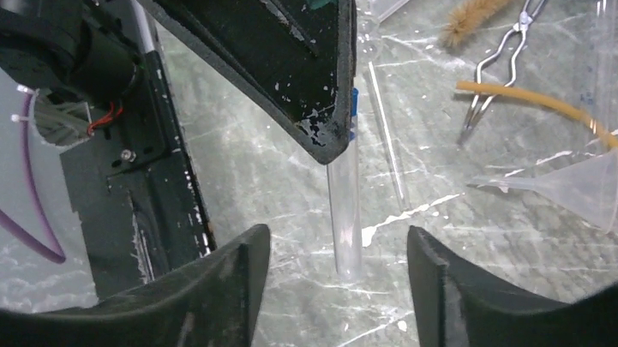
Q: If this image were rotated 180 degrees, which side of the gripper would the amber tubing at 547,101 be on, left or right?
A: left
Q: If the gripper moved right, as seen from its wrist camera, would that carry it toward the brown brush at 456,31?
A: yes
